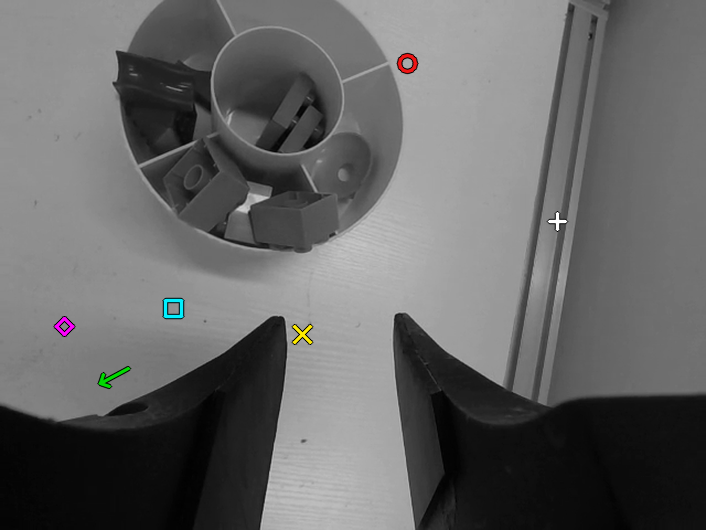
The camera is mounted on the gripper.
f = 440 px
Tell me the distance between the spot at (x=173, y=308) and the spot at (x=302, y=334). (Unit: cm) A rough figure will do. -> around 9 cm
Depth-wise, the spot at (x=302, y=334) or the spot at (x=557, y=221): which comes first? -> the spot at (x=302, y=334)
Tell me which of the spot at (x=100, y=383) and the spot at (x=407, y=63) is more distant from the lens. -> the spot at (x=407, y=63)
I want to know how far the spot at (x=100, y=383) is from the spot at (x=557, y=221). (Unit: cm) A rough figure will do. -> around 40 cm
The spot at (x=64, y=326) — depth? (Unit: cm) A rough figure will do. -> around 28 cm
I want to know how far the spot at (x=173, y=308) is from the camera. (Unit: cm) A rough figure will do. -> around 30 cm
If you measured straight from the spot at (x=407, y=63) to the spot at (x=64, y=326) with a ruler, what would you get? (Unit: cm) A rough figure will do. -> around 32 cm
